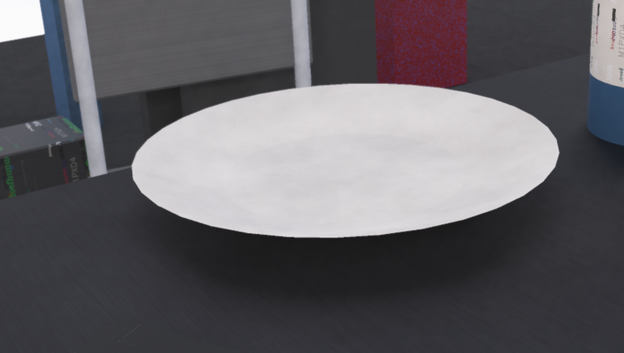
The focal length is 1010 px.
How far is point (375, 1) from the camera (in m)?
3.425
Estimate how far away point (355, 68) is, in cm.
194.6
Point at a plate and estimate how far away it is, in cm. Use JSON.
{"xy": [345, 160], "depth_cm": 66.5}
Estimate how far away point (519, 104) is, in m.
0.764
